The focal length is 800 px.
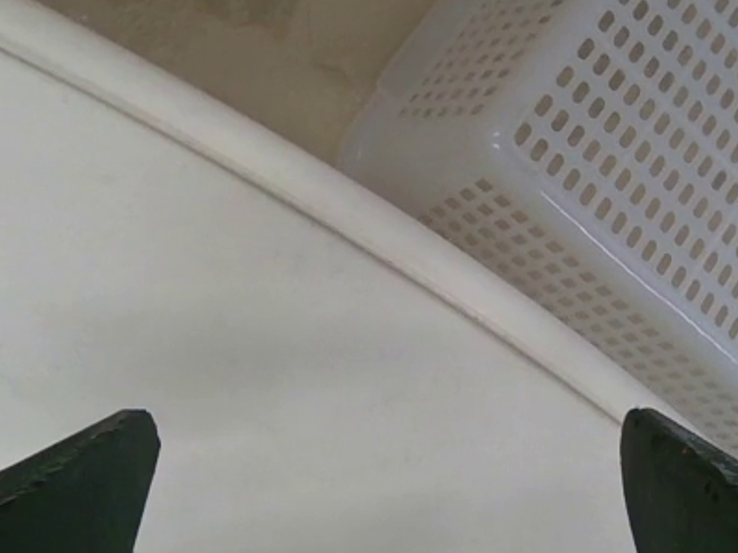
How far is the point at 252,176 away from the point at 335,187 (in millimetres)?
22

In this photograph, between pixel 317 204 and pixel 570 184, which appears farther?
pixel 570 184

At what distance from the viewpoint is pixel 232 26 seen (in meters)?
0.396

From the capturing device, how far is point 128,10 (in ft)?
1.263

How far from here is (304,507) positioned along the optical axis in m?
0.209

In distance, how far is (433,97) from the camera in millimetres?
381

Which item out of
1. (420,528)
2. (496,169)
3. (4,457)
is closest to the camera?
(4,457)

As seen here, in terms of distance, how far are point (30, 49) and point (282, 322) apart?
8.7 cm

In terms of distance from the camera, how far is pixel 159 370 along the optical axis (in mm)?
201

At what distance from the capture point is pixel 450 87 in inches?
14.53

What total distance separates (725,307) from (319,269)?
8.60 inches

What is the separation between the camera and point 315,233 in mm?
209

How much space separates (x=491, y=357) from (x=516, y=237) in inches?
5.39

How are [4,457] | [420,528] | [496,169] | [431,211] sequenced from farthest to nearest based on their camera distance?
[431,211] > [496,169] > [420,528] > [4,457]

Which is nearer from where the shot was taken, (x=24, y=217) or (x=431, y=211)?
(x=24, y=217)

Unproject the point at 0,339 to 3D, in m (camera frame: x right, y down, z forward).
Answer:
(-0.086, 0.015, 0.193)

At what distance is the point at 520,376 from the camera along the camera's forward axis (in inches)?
8.76

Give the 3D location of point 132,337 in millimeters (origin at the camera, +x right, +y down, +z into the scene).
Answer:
(-58, 15, 200)

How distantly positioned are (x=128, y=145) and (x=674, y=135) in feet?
0.792

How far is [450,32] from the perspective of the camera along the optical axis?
40.6 cm

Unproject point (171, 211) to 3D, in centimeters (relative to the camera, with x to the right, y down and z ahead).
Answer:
(-4.8, -1.6, 20.2)

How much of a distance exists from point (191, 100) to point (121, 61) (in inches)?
0.73

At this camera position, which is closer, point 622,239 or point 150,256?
point 150,256
